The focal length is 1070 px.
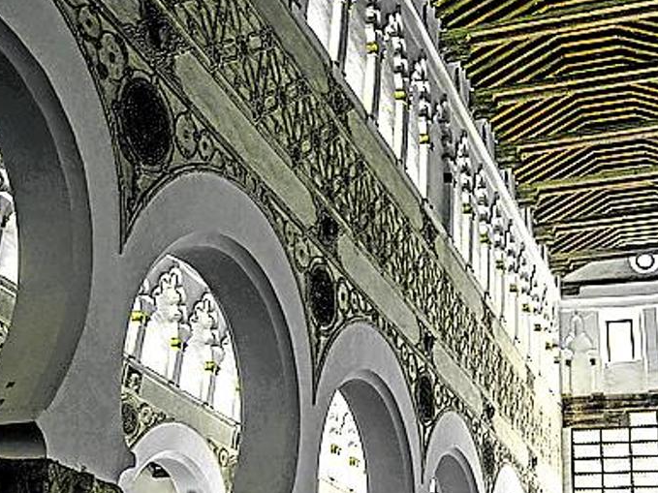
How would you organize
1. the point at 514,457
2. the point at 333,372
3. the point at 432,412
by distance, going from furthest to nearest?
the point at 514,457 > the point at 432,412 > the point at 333,372

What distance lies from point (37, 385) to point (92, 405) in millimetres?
257

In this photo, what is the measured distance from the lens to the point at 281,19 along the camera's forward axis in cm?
644

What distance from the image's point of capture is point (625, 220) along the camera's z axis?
14639mm

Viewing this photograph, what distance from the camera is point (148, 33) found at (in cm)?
492

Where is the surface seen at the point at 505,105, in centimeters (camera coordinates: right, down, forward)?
(202, -162, 1220)

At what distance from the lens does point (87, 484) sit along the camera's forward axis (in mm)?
4029

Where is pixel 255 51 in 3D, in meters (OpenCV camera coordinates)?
(-0.41, -1.08, 6.02)

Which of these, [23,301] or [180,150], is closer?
[23,301]

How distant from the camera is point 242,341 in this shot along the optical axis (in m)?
5.96

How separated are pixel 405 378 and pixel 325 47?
2.53 meters

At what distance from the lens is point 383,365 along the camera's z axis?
7505 millimetres

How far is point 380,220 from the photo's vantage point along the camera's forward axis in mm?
7923

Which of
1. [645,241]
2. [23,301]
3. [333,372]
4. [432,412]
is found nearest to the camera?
[23,301]

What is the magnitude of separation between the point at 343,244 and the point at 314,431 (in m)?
1.43

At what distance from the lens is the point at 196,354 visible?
9526mm

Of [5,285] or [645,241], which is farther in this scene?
[645,241]

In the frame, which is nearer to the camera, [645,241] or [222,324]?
[222,324]

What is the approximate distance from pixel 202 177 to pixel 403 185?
3667 millimetres

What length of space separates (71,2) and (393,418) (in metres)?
4.29

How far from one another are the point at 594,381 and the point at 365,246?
29.7 ft

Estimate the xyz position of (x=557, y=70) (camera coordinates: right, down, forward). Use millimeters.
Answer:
(2530, -1952, 11735)

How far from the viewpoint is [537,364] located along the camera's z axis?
14.0m
